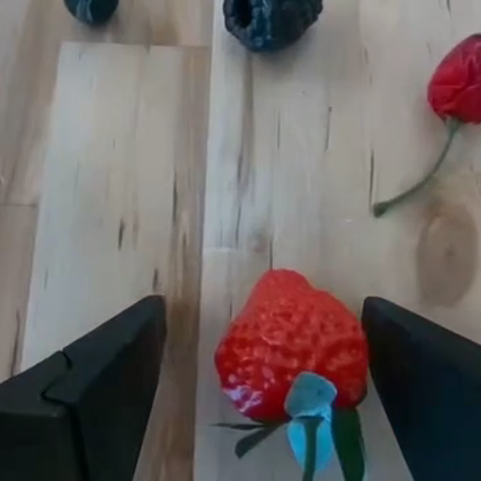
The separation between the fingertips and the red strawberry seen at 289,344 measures 2.2 centimetres.
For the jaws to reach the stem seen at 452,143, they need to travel 5.3 centimetres to the right, 4.0 centimetres up and 2.9 centimetres forward.
